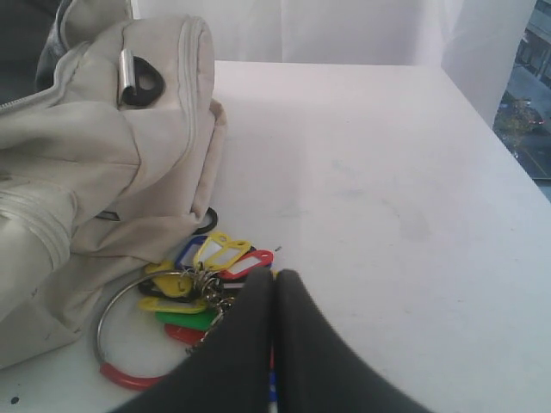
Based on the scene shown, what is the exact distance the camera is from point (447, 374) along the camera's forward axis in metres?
0.271

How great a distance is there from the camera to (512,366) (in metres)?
0.277

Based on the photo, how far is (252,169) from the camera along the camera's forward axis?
17.82 inches

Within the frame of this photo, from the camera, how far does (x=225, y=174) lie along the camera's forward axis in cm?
44.6

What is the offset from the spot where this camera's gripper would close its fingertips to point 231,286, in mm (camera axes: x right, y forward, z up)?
(-30, 179, -38)

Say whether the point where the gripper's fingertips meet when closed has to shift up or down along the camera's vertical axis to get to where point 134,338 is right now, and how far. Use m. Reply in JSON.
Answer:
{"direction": "down", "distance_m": 0.069}

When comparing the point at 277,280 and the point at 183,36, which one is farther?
the point at 183,36

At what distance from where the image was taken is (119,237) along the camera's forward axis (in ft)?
1.009

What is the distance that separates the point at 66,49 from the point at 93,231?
0.445 ft

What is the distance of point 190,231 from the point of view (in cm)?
33.3

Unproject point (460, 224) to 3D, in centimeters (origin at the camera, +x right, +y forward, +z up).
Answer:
(16.9, 38.8, -3.3)

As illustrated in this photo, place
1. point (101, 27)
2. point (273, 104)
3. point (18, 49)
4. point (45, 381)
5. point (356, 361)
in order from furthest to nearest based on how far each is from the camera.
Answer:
point (273, 104) > point (18, 49) > point (101, 27) > point (45, 381) > point (356, 361)

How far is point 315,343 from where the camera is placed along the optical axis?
0.262ft

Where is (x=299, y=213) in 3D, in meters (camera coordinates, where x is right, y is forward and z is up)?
(0.023, 0.396, -0.024)

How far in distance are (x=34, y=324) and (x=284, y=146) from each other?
311 millimetres

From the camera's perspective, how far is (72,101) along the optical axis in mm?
275

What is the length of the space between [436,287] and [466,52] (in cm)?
53.5

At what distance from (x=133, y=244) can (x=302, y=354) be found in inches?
10.34

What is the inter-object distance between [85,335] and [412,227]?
10.87 inches

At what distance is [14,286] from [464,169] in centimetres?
42.0

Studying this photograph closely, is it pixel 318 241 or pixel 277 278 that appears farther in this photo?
pixel 318 241

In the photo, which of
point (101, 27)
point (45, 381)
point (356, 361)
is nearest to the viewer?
point (356, 361)

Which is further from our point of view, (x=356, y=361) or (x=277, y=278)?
(x=277, y=278)

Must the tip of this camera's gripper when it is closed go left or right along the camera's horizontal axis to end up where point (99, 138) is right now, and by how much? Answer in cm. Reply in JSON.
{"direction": "left", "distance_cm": 9.7}

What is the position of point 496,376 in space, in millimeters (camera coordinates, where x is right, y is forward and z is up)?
(140, 271, -119)

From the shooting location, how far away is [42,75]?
32.8 centimetres

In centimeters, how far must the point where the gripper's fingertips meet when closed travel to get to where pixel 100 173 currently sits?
16.2
